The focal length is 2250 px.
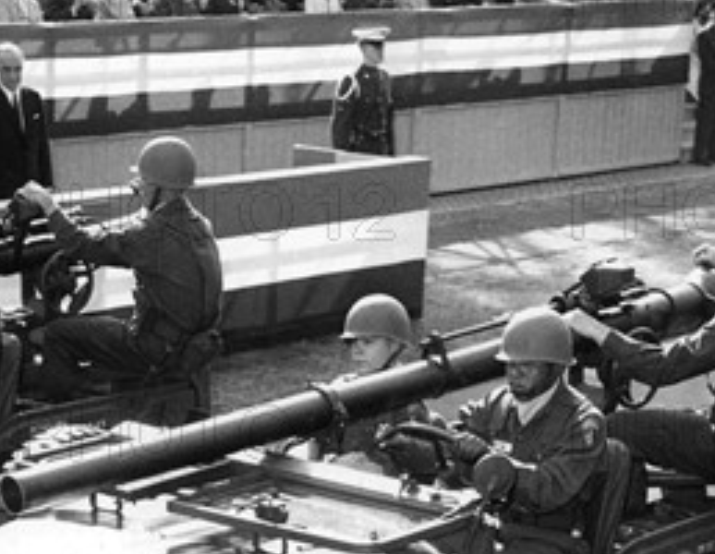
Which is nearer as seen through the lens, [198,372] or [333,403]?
[333,403]

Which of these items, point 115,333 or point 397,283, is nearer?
point 115,333

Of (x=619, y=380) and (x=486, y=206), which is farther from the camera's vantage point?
(x=486, y=206)

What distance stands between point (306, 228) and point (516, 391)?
23.8 feet

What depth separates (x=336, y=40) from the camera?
20478 millimetres

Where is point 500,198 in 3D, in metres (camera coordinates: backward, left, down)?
(-21.64, -1.36, -0.75)

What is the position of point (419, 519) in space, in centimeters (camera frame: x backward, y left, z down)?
(-731, -20, 79)

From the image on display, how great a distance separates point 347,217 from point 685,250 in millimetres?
4332

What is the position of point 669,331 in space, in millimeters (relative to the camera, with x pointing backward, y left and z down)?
(-9324, -1284, 224)

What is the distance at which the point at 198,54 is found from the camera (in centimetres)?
1916

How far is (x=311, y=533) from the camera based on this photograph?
705 cm

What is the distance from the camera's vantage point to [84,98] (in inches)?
716

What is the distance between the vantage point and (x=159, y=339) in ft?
33.6

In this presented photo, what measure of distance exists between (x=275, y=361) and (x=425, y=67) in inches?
282

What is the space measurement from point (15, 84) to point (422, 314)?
325 centimetres

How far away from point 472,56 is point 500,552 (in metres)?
14.4

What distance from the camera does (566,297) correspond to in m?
8.85

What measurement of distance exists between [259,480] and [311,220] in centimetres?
731

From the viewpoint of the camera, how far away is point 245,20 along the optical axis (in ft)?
64.0

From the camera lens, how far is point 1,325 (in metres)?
9.56

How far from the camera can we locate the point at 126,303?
14086mm

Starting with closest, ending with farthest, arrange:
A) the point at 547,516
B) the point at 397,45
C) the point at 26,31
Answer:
the point at 547,516
the point at 26,31
the point at 397,45

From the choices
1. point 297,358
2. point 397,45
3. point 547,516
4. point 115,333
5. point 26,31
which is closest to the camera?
point 547,516
